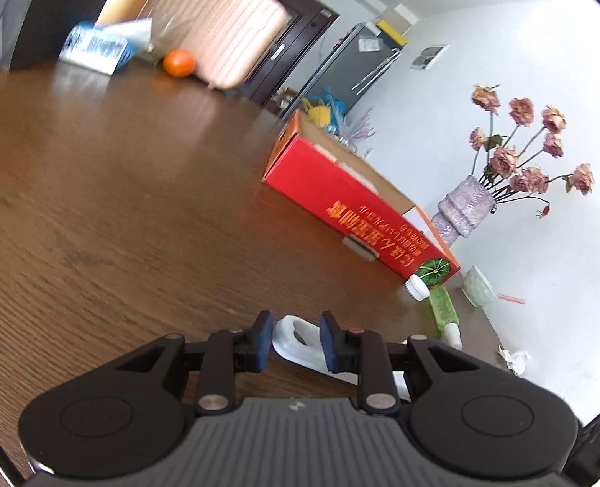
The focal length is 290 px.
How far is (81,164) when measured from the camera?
6.31 inches

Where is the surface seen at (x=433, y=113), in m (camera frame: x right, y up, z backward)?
(0.830, 0.810, -1.509)

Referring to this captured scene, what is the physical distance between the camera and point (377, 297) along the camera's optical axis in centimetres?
30.8

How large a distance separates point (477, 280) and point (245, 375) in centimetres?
69.1

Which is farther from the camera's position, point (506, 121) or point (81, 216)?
point (506, 121)

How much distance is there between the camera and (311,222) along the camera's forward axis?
33.5cm

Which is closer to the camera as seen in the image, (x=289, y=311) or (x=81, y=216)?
(x=81, y=216)

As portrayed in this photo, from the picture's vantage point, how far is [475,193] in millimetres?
684

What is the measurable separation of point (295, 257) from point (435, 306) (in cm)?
25.1

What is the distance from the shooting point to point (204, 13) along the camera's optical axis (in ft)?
1.370

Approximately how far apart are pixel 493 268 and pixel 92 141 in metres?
1.002

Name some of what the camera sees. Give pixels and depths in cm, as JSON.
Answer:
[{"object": "tissue pack", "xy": [101, 48], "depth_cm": 25.3}, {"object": "red cardboard box", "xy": [338, 207], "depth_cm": 34.5}, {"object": "brown wooden table", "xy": [128, 207], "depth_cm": 16.7}]

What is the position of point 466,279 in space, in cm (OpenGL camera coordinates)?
(44.8, -9.6, -67.6)

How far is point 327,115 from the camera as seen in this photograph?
2546 millimetres

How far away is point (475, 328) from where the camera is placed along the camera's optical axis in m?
0.514

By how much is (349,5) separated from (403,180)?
13.044 ft

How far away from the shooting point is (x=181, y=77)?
448 mm

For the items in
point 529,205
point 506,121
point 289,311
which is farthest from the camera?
point 506,121
